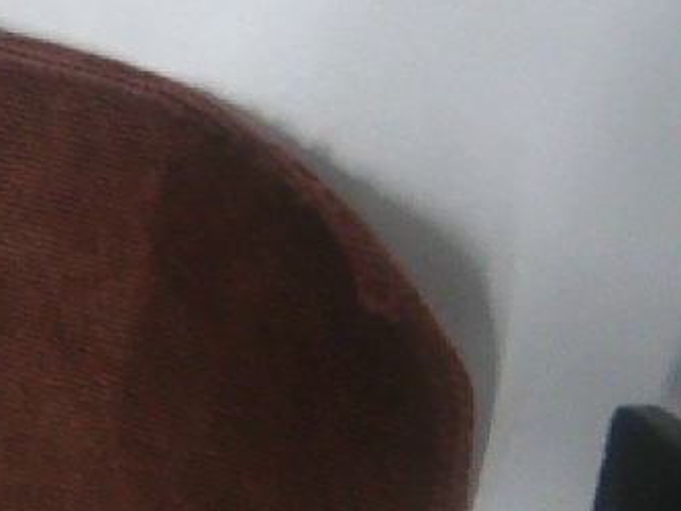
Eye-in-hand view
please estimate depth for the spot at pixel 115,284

Around 0.169 metres.

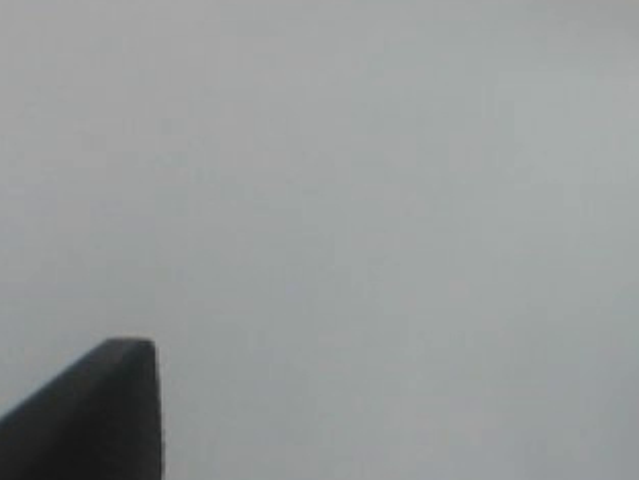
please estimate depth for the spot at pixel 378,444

Around 0.366 metres.

